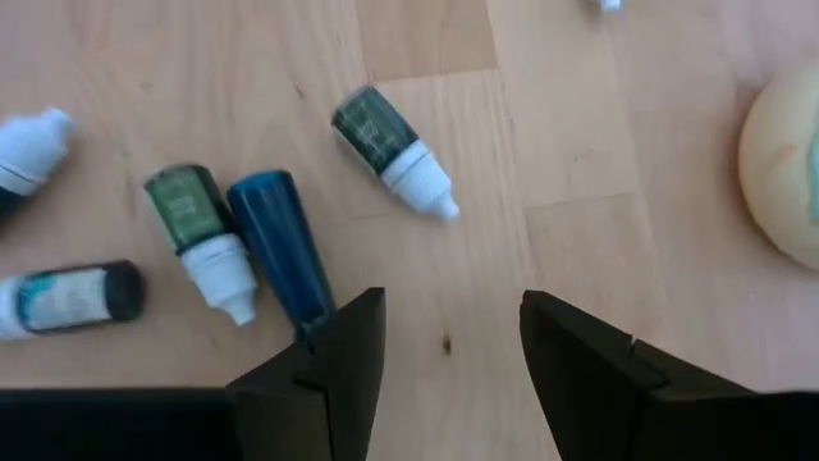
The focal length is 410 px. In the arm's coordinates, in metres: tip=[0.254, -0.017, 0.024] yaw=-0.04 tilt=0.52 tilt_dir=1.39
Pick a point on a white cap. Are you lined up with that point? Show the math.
White cap: at (220, 273)
Going straight down, the gripper lands at: (436, 302)
Gap right in the image: about -0.064 m
Gap up in the image: about 0.008 m
Image right, in the arm's axes = (cos(yaw), sin(yaw)) = (cos(-0.04), sin(-0.04)) = (0.999, -0.040)
Image up, in the arm's axes = (-sin(yaw), cos(yaw)) = (0.040, 0.999)
Move = gap right * image right + gap up * image up = -0.064 * (0.999, -0.040) + 0.008 * (0.040, 0.999) = (-0.064, 0.011) m
Goal = tip + move = (0.254, -0.017) + (-0.064, 0.011) = (0.190, -0.006) m
Distance to move = sqrt((-0.064)^2 + 0.011^2) = 0.065 m
Lined up (within 0.02 m)? 0.065 >= 0.02, so no
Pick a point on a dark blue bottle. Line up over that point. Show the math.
Dark blue bottle: at (262, 197)
Going straight down, the gripper lands at: (436, 302)
Gap right in the image: about -0.052 m
Gap up in the image: about 0.029 m
Image right, in the arm's axes = (cos(yaw), sin(yaw)) = (cos(-0.04), sin(-0.04)) = (0.999, -0.040)
Image up, in the arm's axes = (-sin(yaw), cos(yaw)) = (0.040, 0.999)
Move = gap right * image right + gap up * image up = -0.052 * (0.999, -0.040) + 0.029 * (0.040, 0.999) = (-0.051, 0.031) m
Goal = tip + move = (0.254, -0.017) + (-0.051, 0.031) = (0.203, 0.014) m
Distance to move = sqrt((-0.051)^2 + 0.031^2) = 0.060 m
Lined up before the move (within 0.02 m)? 0.060 >= 0.02, so no
